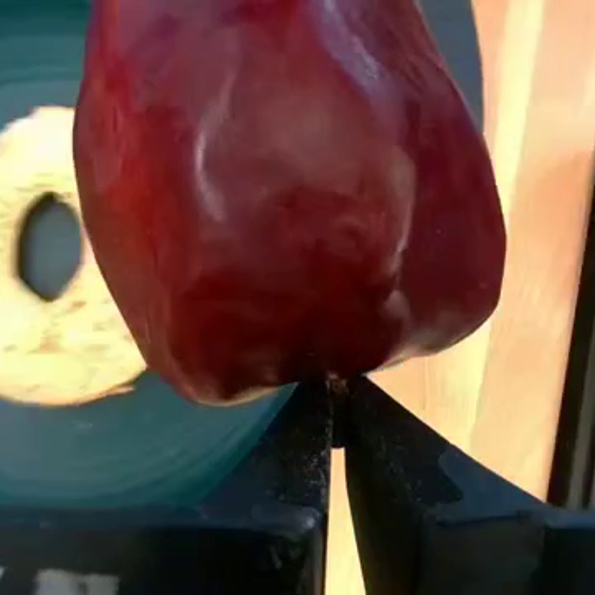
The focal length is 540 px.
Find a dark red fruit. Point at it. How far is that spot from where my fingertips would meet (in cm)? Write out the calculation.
Where the fingertips would meet: at (332, 396), depth ~ 11.0 cm
Dark red fruit: at (290, 197), depth ~ 7.4 cm
Forward = object depth - fingertip depth = 7.4 - 11.0 = -3.6 cm
Right of the fingertips ~ -0.9 cm
Down from the fingertips ~ -3.4 cm
Distance = sqrt(forward**2 + right**2 + down**2) = sqrt((-3.6)**2 + (-0.9)**2 + (-3.4)**2) = 5.0 cm
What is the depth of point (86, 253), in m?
0.199
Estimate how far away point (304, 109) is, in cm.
7.3
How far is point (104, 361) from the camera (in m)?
0.195
